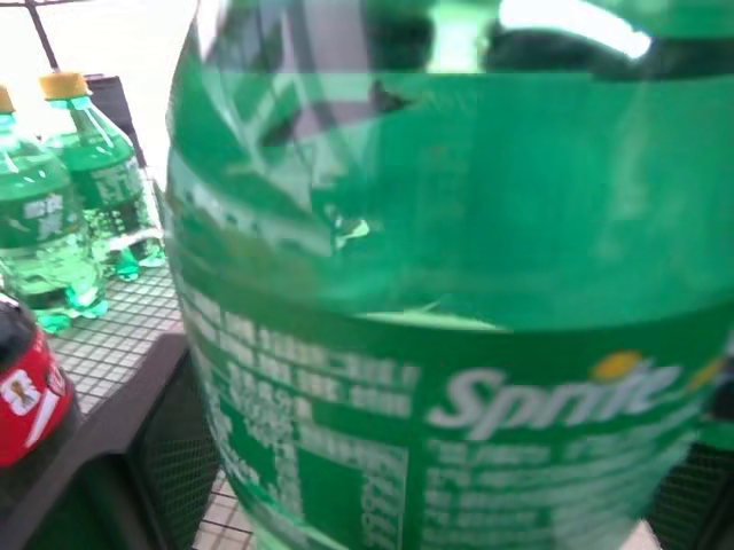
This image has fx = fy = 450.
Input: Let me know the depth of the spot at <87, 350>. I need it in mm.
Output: 301
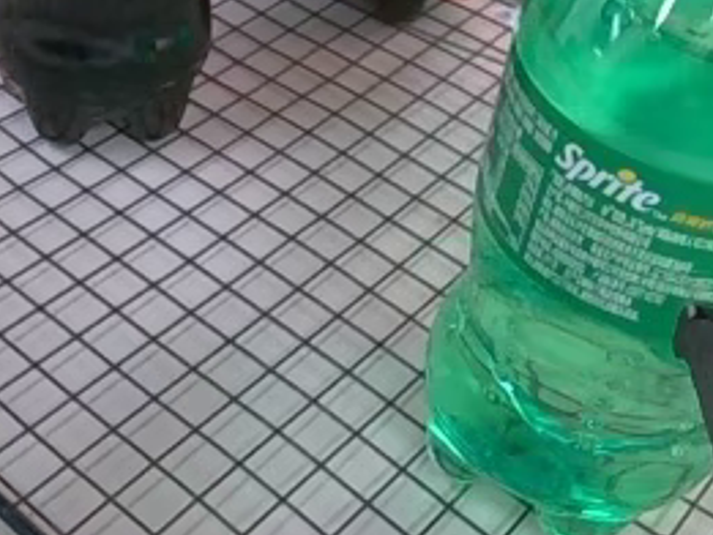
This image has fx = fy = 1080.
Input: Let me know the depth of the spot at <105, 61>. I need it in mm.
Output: 273
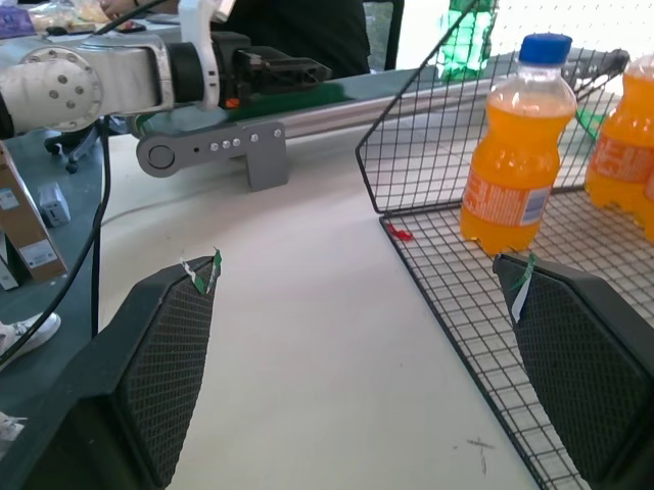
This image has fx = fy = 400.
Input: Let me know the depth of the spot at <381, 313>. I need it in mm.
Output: 279
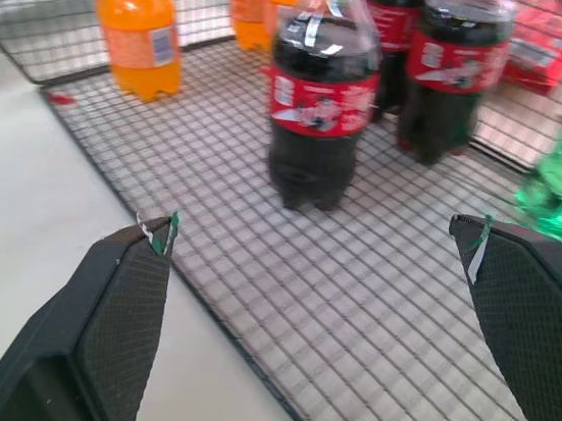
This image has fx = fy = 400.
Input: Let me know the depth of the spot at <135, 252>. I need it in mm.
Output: 76
